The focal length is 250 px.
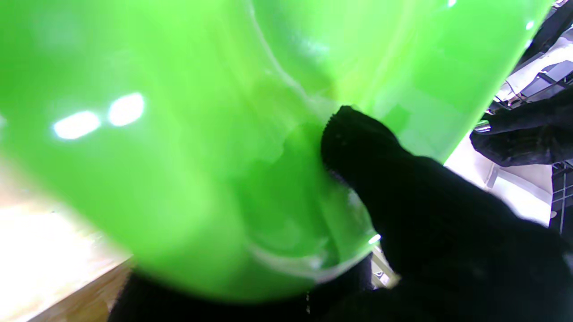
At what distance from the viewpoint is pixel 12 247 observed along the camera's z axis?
106 millimetres

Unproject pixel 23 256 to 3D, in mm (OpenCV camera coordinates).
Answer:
(-123, 47, 116)

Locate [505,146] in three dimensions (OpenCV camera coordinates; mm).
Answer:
(264, -15, 279)

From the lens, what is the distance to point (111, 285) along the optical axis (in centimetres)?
21.9

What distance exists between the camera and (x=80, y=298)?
0.196 metres

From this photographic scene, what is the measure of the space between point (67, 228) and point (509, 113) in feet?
1.343

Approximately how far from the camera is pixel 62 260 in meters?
0.140

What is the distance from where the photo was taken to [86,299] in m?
0.205

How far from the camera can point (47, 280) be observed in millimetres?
145

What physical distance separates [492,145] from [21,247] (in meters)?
0.414

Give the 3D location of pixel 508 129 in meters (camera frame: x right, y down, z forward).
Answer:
(0.258, -0.034, 0.269)

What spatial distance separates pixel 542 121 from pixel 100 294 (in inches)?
18.53

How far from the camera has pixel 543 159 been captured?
265 mm

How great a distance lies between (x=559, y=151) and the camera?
0.838 feet

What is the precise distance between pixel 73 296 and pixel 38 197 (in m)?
0.140

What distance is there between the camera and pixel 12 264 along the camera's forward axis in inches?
4.51
